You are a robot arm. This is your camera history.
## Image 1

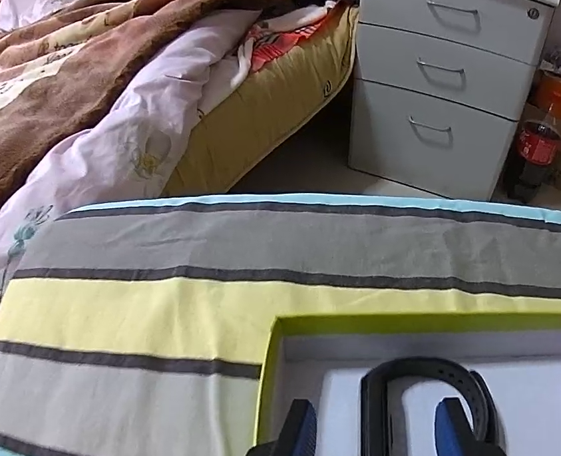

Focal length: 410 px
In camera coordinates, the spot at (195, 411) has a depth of 15.7 centimetres.
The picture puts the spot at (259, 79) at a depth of 69.5 centimetres.
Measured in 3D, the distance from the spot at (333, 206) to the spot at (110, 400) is 15.9 centimetres.
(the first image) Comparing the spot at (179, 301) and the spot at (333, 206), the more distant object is the spot at (333, 206).
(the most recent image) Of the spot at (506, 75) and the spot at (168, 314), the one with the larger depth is the spot at (506, 75).
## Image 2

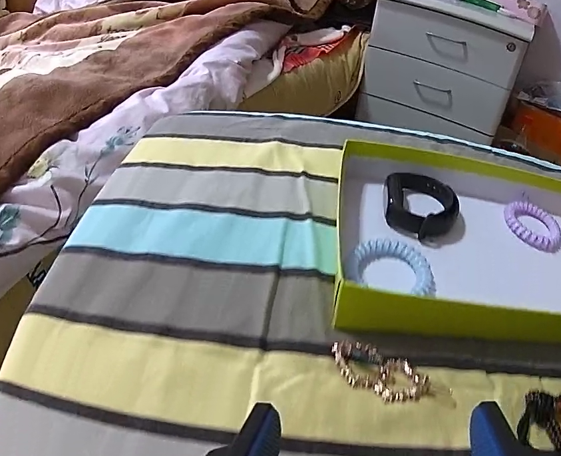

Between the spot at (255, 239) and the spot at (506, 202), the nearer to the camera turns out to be the spot at (255, 239).
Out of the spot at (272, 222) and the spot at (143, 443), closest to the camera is the spot at (143, 443).
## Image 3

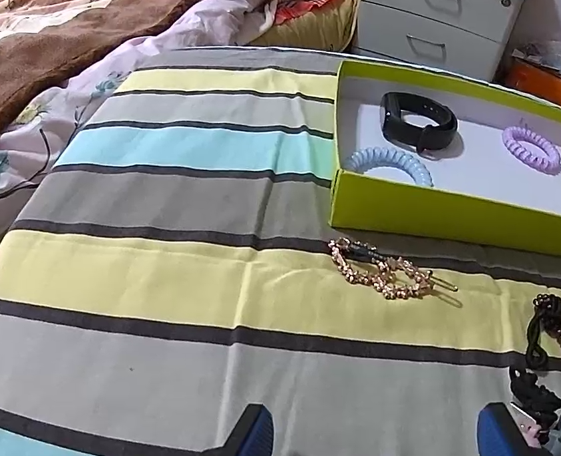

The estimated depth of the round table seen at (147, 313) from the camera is 16.8 centimetres.
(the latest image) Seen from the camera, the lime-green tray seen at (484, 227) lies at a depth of 18.9 centimetres.
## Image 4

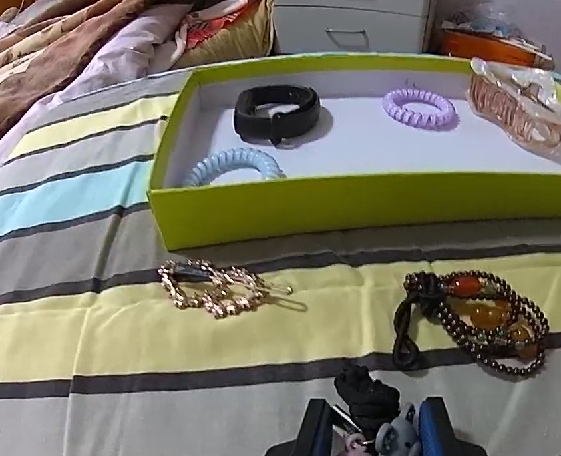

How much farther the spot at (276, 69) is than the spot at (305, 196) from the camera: 11.0 centimetres.
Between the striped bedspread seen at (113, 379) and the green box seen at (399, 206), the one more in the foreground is the striped bedspread.
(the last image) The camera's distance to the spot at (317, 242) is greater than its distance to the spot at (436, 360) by 4.9 centimetres.
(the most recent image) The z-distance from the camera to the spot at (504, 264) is 16.7 centimetres.
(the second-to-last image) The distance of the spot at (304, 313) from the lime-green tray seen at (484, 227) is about 10.2 centimetres.
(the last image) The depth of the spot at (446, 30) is 110.0 centimetres.
